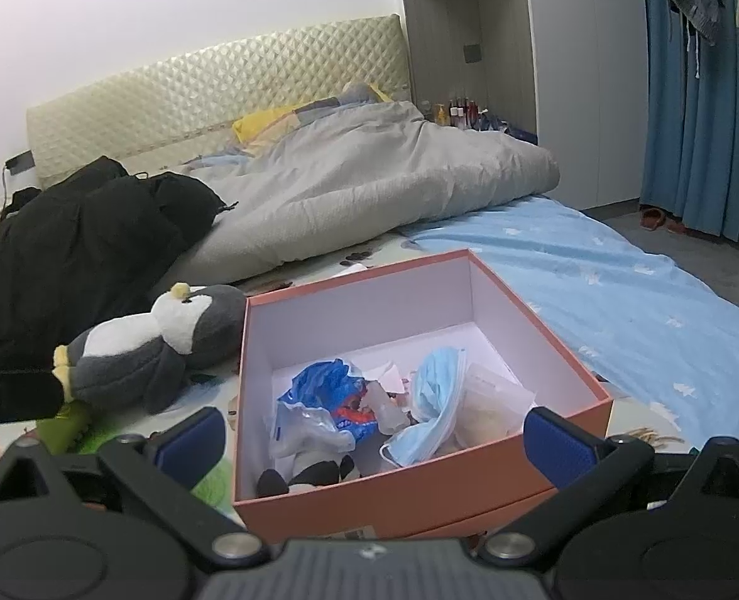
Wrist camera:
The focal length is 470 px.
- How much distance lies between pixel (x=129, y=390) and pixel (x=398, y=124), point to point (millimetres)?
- around 1218 millimetres
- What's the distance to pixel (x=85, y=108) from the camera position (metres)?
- around 1.691 metres
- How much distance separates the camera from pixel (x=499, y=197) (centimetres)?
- around 102.5 centimetres
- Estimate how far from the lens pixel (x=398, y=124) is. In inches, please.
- around 57.8 inches
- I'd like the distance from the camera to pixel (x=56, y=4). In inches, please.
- around 57.8 inches
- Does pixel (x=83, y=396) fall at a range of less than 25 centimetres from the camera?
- no
